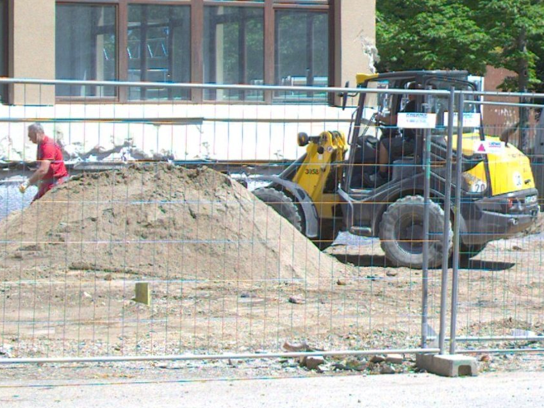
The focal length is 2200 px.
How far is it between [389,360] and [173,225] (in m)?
9.32

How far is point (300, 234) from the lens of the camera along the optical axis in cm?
2527

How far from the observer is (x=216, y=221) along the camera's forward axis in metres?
25.0

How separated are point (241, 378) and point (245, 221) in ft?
32.5

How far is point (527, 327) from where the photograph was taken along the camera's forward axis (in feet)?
61.4

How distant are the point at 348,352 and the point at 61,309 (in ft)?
14.2

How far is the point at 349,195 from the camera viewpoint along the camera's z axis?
28.1 m

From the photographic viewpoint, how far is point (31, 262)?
2516cm

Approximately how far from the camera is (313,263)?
2498cm

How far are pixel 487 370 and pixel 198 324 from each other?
425cm

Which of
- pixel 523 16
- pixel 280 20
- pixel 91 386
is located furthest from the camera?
pixel 523 16

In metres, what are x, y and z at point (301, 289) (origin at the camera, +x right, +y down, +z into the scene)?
(0.33, 0.94, 24.19)

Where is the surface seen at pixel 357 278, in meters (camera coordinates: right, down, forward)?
(0.98, 0.85, 25.04)

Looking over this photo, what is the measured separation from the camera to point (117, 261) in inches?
971

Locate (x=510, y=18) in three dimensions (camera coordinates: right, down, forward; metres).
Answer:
(6.24, -4.84, 57.30)

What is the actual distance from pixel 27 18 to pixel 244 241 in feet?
35.7

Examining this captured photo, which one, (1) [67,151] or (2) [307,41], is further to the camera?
(2) [307,41]

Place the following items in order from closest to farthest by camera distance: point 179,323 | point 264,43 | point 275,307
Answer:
1. point 179,323
2. point 275,307
3. point 264,43

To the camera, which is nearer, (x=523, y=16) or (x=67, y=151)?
(x=67, y=151)

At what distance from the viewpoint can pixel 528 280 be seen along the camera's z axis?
83.0ft

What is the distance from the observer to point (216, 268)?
2459 cm

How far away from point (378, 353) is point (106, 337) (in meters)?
2.39

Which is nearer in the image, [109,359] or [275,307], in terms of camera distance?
[109,359]
